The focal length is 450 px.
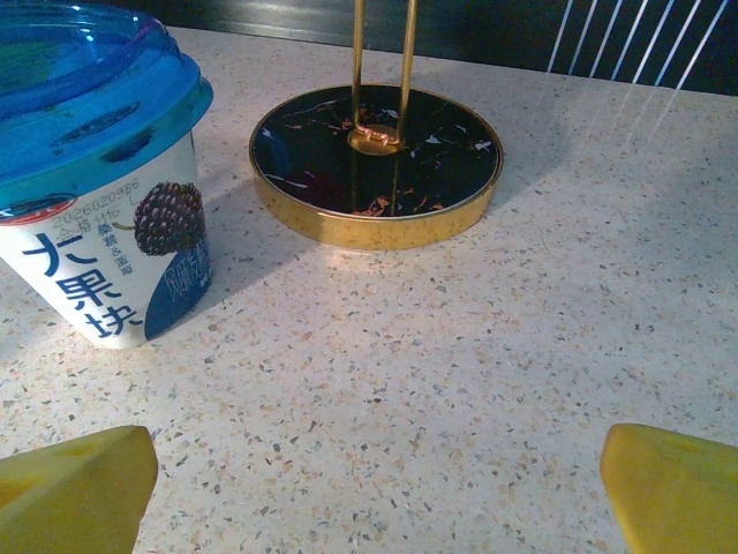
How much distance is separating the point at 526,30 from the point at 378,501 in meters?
0.391

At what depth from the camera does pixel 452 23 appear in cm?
39.0

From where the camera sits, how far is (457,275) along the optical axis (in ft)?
0.758

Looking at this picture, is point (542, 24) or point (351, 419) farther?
point (542, 24)

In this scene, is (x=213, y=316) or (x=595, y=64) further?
(x=595, y=64)

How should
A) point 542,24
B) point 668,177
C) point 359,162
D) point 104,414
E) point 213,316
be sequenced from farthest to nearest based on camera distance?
point 542,24 > point 668,177 > point 359,162 > point 213,316 > point 104,414

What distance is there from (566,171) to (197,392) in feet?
0.848

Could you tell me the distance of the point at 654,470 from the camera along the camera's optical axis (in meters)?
0.077

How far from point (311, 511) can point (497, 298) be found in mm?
128

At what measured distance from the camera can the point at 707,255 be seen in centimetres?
24.8

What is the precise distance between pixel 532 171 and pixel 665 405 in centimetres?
16.6

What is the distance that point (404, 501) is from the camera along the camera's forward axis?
159 mm

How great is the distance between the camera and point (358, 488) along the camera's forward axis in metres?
0.161

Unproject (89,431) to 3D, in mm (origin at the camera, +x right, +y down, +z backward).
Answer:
(-108, 57, -171)

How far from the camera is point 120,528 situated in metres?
0.082

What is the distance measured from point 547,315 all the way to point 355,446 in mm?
111

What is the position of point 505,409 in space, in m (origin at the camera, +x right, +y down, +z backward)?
(0.055, 0.052, -0.184)

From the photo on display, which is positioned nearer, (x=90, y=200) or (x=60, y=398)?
(x=90, y=200)

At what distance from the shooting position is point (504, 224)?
258 millimetres

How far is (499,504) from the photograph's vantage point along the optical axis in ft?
0.521

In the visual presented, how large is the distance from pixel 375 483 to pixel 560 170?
23.5 centimetres

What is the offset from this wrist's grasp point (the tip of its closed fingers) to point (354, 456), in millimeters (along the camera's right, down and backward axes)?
(-7, 31, -76)

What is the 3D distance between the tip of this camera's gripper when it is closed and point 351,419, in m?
0.088

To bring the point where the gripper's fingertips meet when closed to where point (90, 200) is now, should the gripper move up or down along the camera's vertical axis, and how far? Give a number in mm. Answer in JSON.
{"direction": "up", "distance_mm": 59}

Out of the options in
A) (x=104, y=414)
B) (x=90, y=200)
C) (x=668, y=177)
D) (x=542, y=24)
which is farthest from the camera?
(x=542, y=24)

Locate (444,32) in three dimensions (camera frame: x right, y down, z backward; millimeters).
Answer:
(65, -220, -397)

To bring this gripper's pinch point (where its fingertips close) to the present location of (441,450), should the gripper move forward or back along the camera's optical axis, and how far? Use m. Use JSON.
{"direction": "forward", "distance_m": 0.078}
